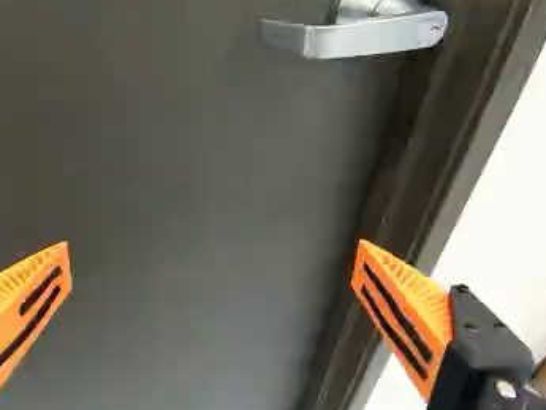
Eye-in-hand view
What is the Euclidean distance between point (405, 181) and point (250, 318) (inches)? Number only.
10.8
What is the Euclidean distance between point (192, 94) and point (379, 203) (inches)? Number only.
11.0
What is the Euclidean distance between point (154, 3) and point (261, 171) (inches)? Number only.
7.8
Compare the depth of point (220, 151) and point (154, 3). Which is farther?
point (220, 151)
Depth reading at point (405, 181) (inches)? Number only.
17.9
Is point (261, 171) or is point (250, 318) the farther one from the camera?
point (250, 318)
